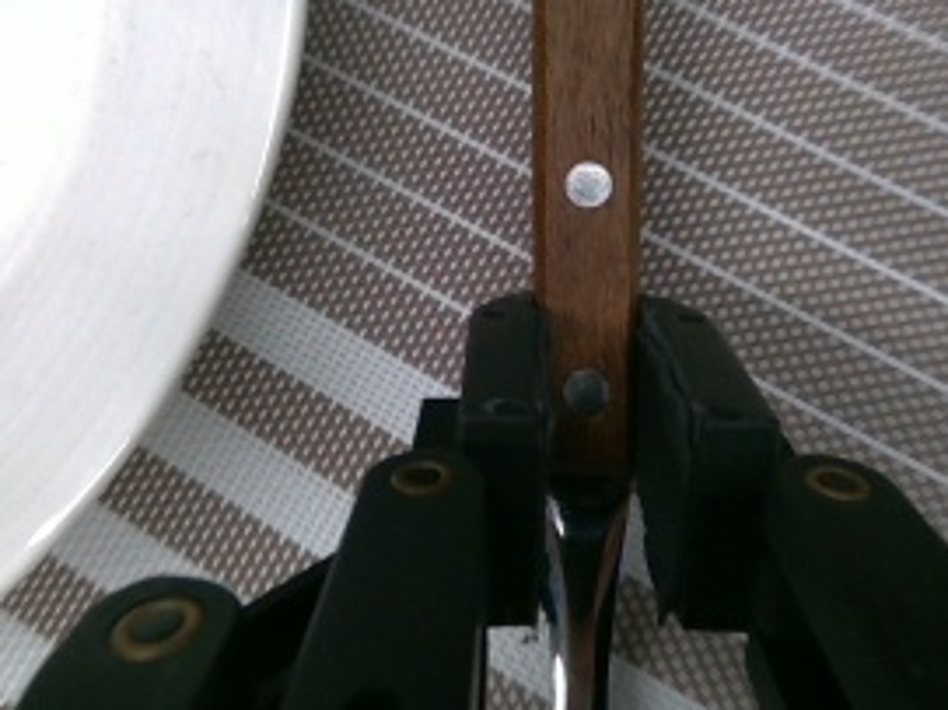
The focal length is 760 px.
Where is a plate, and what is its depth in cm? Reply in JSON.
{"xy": [40, 33], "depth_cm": 13.2}
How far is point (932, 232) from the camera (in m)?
0.124
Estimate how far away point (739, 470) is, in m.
0.069
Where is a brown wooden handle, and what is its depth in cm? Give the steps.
Location: (596, 22)
Opposite edges: (538, 177), (639, 178)
Apparent size = √((639 - 538)² + (178 - 177)²) = 101 px
Real size ≈ 1.2 cm
Depth = focal length × real size / apparent size = 760 × 1.2 / 101 = 9.0 cm
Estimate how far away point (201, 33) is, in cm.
10.4
